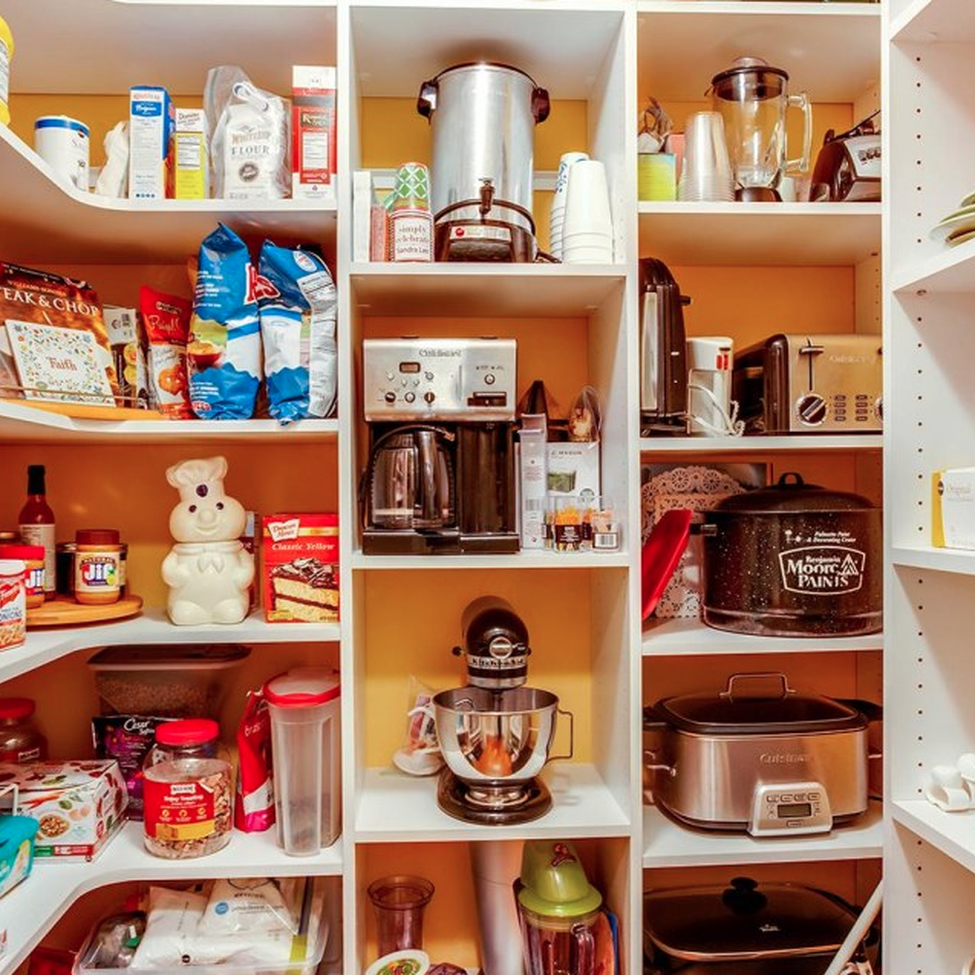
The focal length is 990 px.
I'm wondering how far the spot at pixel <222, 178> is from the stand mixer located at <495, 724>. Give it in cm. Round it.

104

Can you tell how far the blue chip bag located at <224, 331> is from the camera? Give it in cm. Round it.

169

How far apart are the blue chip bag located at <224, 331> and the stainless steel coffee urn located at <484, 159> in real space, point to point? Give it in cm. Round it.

55

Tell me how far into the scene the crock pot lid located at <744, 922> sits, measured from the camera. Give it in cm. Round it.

180

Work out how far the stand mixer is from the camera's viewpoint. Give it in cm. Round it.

169

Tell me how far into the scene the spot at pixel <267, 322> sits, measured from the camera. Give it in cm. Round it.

168

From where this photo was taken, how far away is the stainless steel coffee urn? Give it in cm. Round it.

174

